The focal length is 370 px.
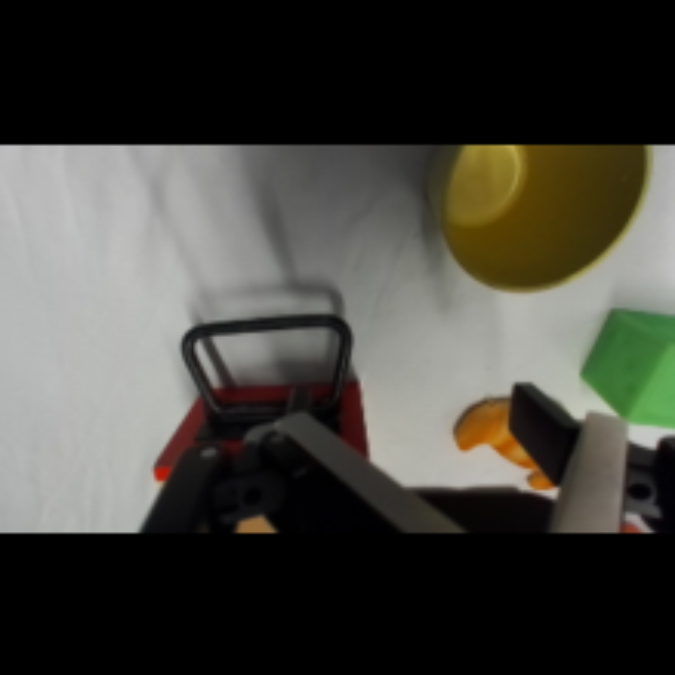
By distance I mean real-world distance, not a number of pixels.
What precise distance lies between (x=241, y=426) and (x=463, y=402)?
16.3 cm

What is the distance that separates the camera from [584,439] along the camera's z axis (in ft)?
0.322

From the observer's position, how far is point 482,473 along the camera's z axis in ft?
1.025

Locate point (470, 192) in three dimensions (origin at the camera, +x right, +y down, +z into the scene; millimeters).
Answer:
(76, -84, 217)

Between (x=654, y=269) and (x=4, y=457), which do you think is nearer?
(x=654, y=269)

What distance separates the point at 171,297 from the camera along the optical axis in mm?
243

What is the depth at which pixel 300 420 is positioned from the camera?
0.357 ft

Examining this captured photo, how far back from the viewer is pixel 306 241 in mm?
229

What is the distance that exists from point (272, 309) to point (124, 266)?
9.5 cm

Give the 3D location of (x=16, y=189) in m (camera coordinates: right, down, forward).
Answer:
(-0.184, -0.085, 0.216)

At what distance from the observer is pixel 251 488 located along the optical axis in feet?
0.337

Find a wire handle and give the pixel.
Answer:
[269, 355]

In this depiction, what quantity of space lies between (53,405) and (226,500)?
25.6cm

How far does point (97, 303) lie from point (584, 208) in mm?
283

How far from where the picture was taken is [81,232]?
0.741ft

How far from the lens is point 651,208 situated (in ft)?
0.733

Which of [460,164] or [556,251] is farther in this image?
[460,164]

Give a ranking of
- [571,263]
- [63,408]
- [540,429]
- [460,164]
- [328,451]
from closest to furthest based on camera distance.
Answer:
[328,451], [540,429], [571,263], [460,164], [63,408]
